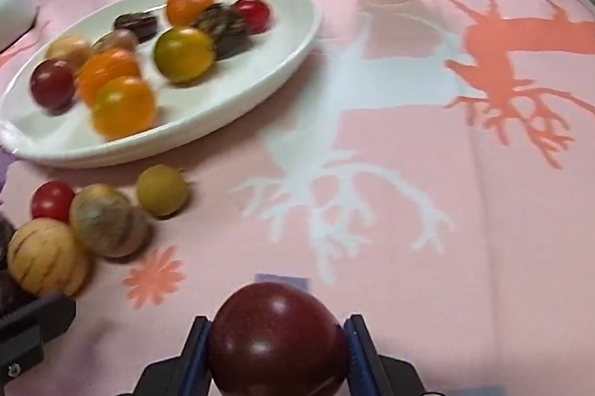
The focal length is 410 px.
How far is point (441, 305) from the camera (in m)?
0.155
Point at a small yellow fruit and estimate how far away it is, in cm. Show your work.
Pixel: (161, 186)
Edge pixels: (146, 169), (176, 212)
Size in pixels = sqrt((176 - 146)^2 + (212 - 169)^2) = 52 px
Real size ≈ 2.7 cm
Depth = focal length * real size / size in pixels = 410 * 2.7 / 52 = 21.3 cm
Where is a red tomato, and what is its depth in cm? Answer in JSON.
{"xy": [53, 198], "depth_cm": 19.6}
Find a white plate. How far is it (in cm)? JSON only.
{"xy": [38, 128], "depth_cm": 26.6}
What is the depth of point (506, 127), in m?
0.199
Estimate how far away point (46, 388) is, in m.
0.158
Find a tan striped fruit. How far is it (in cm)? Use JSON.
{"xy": [45, 258], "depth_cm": 16.2}
